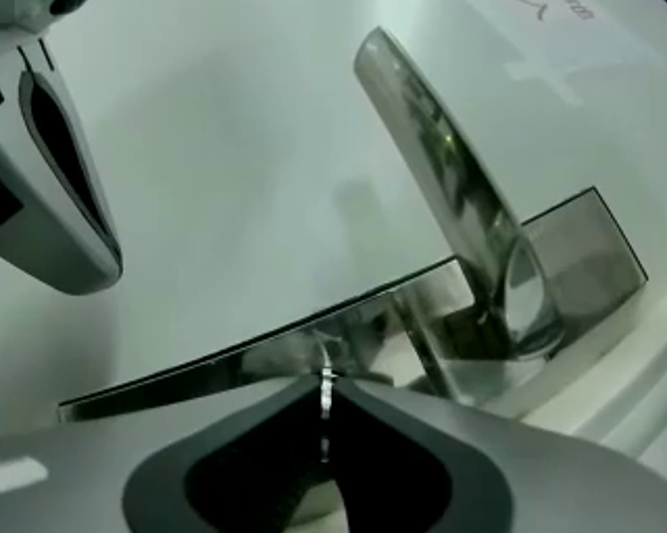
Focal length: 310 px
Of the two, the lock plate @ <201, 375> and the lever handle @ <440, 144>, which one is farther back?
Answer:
the lock plate
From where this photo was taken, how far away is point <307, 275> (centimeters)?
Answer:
15 cm
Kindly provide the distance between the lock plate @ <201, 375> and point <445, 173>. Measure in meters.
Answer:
0.13 m
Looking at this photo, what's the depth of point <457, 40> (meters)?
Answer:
0.20 m
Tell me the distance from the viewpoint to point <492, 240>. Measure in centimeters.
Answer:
9 cm
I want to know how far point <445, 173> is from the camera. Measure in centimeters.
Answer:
10 cm
